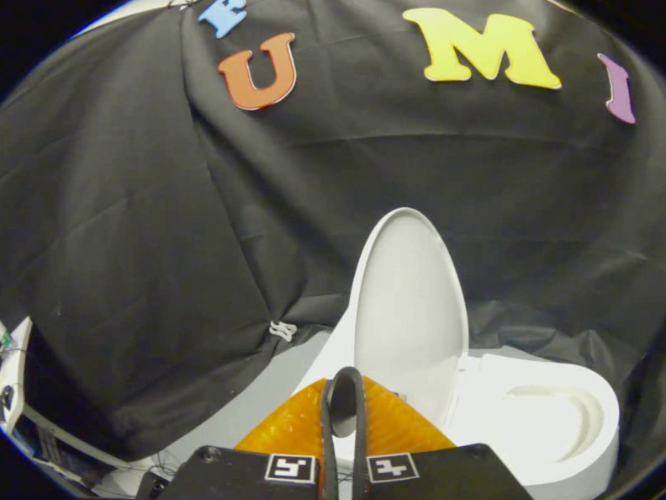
From the look of it, the spot at pixel (356, 257) is 1191 mm from the camera.
The camera is separated from the spot at pixel (161, 252) by 1011 mm.
From the lens, the spot at pixel (204, 315) is about 1130 mm away.
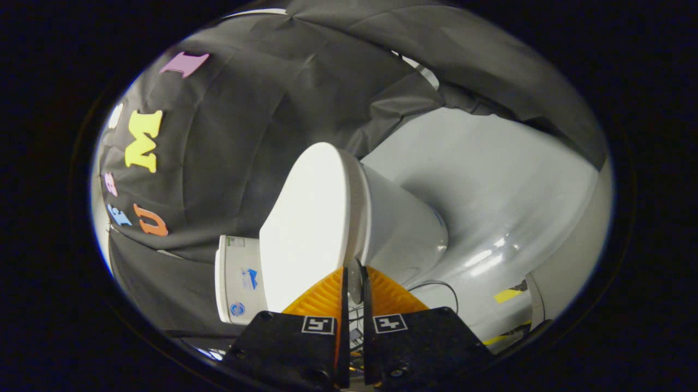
From the look of it, the spot at pixel (329, 75) is 595 mm from the camera.
The camera is separated from the spot at pixel (223, 236) by 492 mm.
From the lens, the spot at pixel (330, 85) is about 651 mm away.
